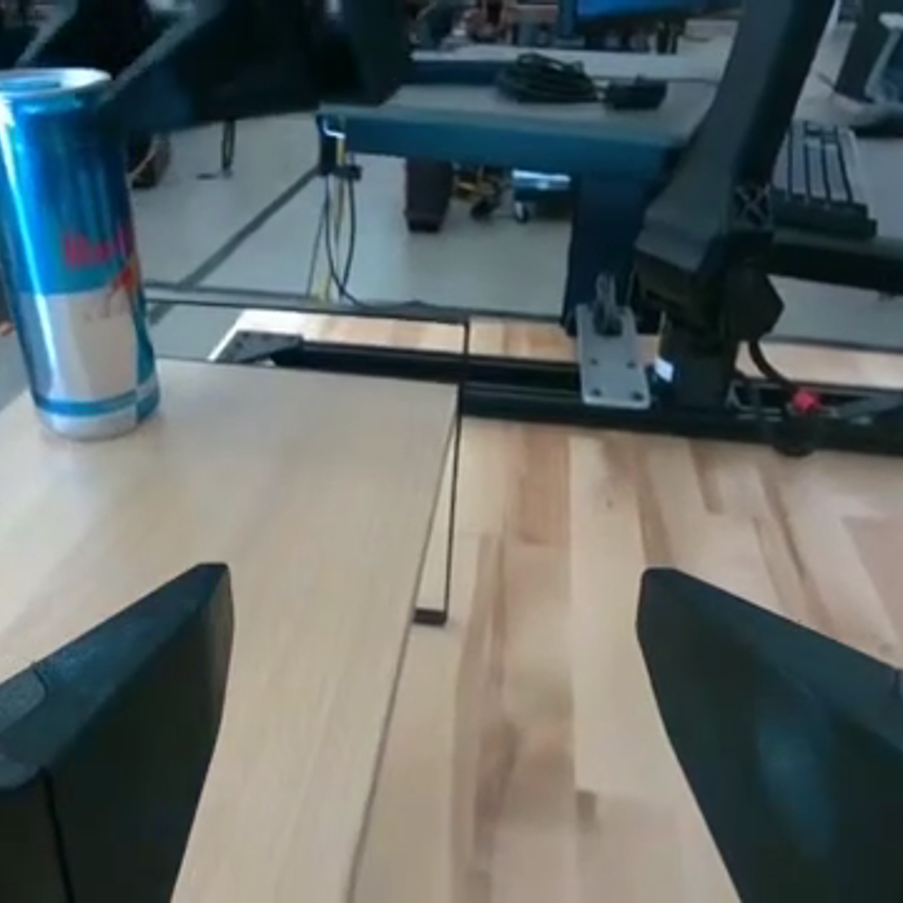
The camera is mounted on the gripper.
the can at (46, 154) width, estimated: 5cm.
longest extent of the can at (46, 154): 14cm.
